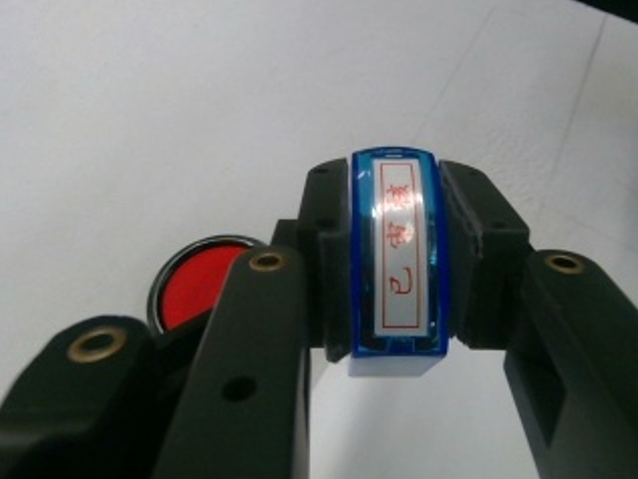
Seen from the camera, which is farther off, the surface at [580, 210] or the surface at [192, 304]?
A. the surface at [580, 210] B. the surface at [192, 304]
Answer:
A
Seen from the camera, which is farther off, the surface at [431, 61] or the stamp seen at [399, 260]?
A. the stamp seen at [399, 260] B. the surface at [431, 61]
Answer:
B
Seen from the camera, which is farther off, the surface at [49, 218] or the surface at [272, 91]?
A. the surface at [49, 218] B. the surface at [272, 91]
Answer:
B
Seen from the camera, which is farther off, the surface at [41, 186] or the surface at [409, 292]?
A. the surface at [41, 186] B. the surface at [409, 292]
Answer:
A
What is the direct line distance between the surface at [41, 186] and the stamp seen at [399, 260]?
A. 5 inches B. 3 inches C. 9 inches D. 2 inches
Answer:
C
